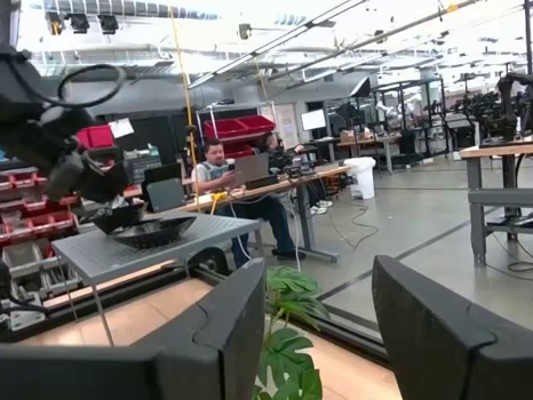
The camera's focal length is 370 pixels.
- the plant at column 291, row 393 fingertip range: 21.6 cm
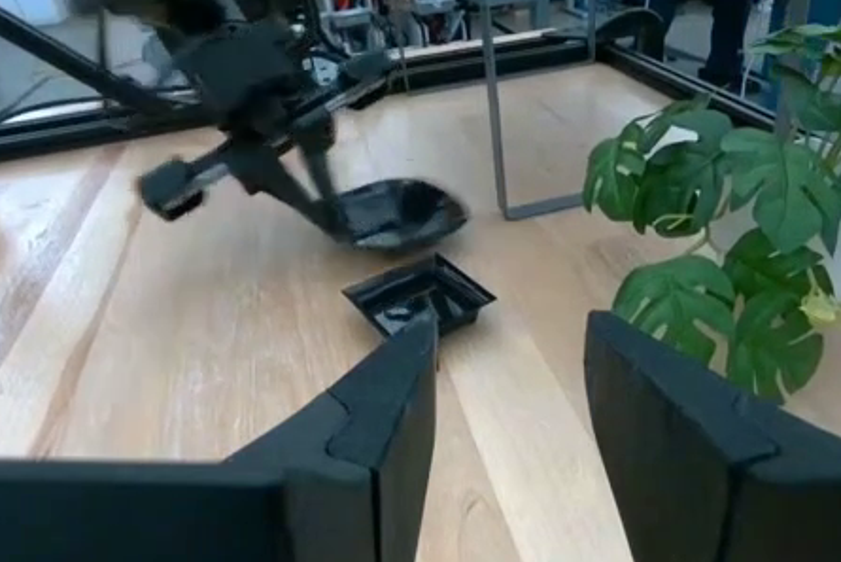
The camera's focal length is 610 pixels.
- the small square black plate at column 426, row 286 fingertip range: 24.1 cm
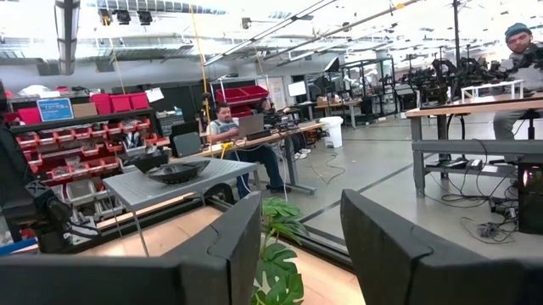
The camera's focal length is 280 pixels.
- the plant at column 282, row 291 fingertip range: 21.7 cm
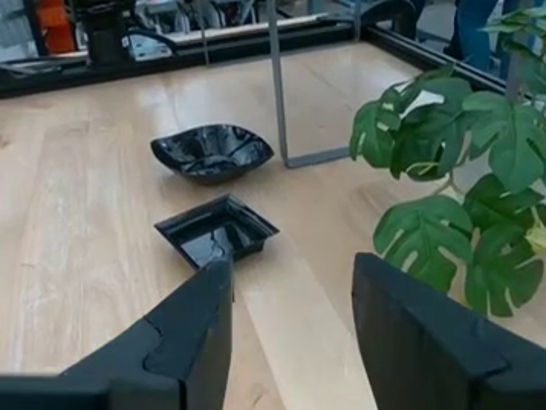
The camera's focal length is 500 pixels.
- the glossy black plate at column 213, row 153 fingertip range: 31.6 cm
